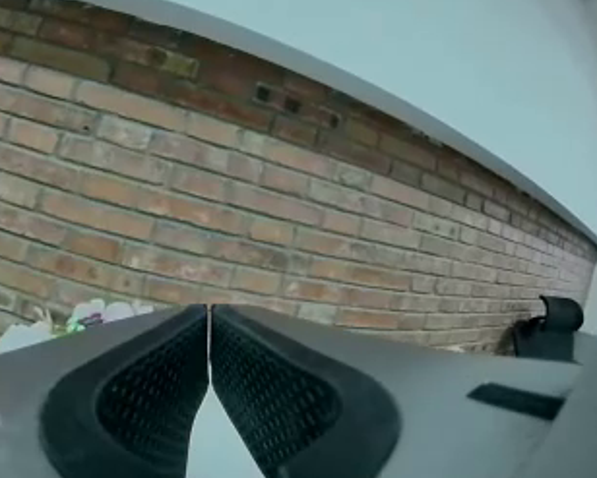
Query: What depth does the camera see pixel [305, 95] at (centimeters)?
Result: 63.0cm, roughly.
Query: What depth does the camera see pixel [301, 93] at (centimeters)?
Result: 62.5cm, roughly.
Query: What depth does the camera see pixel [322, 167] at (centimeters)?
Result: 68.7cm, roughly.
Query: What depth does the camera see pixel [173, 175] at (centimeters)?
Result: 52.7cm, roughly.
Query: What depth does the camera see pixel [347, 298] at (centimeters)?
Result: 80.0cm, roughly.
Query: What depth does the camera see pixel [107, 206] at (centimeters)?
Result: 47.7cm, roughly.
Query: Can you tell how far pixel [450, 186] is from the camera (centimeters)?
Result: Pixel [450, 186] sits about 92.8cm away.
